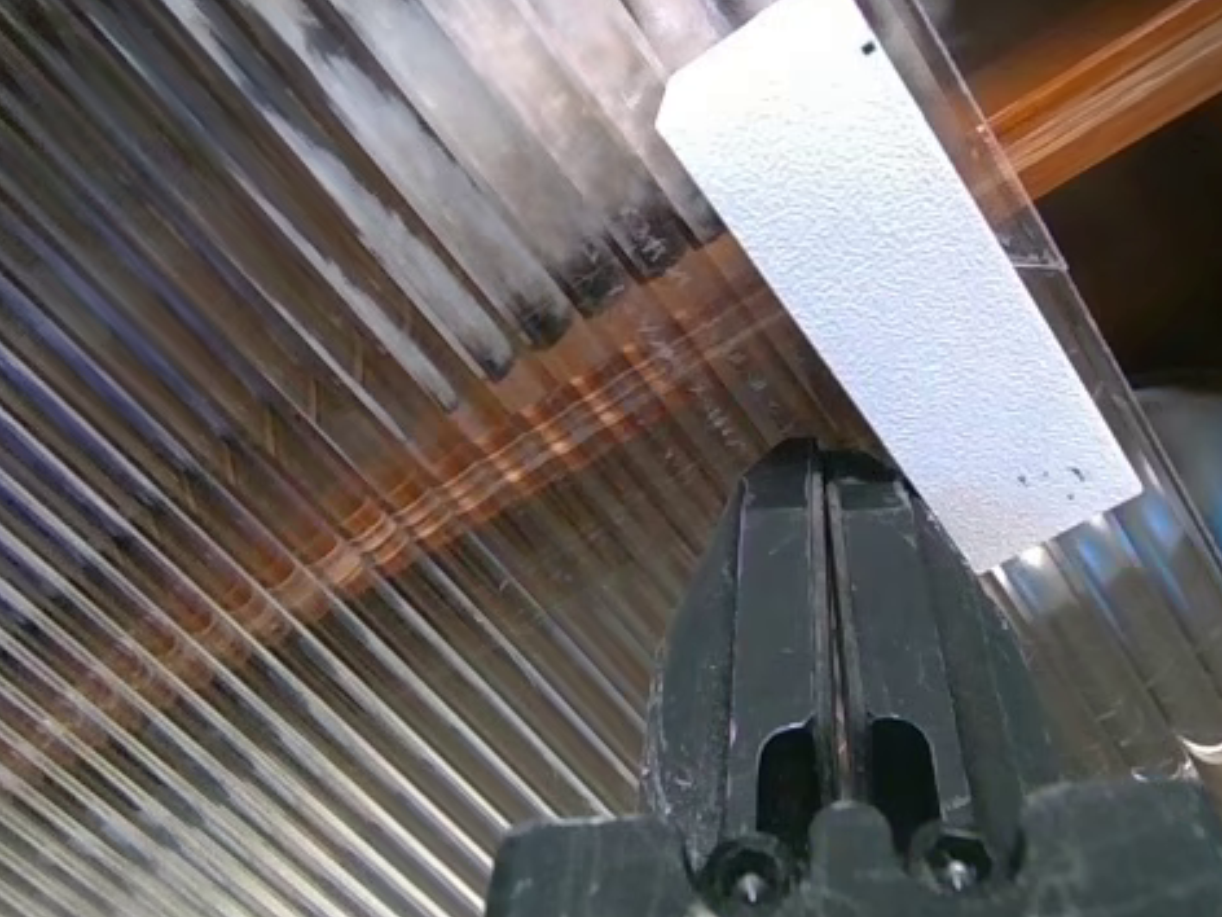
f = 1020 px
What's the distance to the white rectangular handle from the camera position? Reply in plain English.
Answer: The camera is 4 inches from the white rectangular handle.
